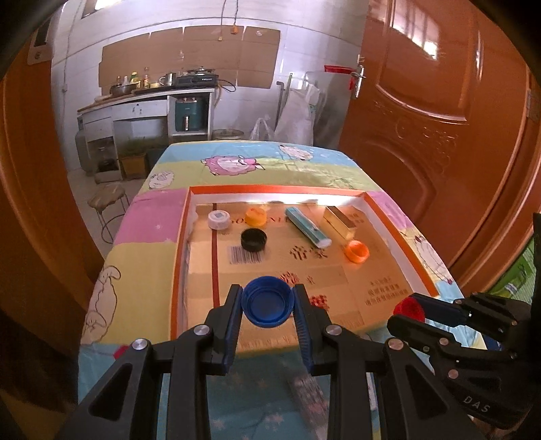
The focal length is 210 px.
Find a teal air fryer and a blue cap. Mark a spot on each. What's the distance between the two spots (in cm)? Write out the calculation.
Teal air fryer: pixel (188, 115), depth ≈ 134.4 cm
Blue cap: pixel (267, 302), depth ≈ 11.6 cm
Difference in the image plane ≈ 117.3 cm
Depth difference = 134.4 − 11.6 = 122.8 cm
Total distance = √(difference in the image plane² + depth difference²) = √(117.3² + 122.8²) = 169.8 cm
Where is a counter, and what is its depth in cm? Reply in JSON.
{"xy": [145, 98], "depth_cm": 107.3}
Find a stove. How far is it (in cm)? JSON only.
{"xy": [198, 79], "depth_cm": 108.5}
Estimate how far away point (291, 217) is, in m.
0.29
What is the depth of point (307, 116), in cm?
122.0
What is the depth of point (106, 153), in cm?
131.1
